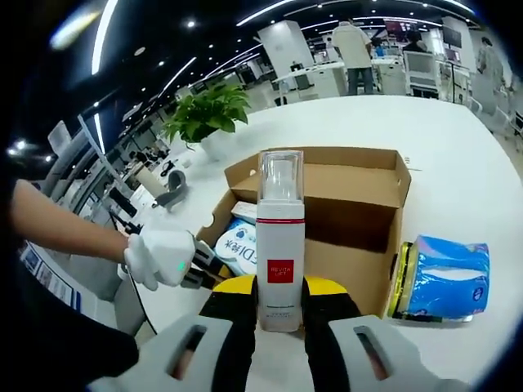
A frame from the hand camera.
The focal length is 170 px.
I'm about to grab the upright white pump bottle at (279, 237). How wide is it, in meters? Approximately 0.026 m.
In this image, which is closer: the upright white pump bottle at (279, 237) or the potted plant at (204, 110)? The upright white pump bottle is in front.
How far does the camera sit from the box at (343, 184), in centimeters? About 25.1 cm from the camera.
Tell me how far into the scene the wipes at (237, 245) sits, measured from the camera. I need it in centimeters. The depth is 26.2 cm.
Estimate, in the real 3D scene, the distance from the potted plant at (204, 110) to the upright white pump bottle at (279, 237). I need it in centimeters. The distance is about 62.9 cm.
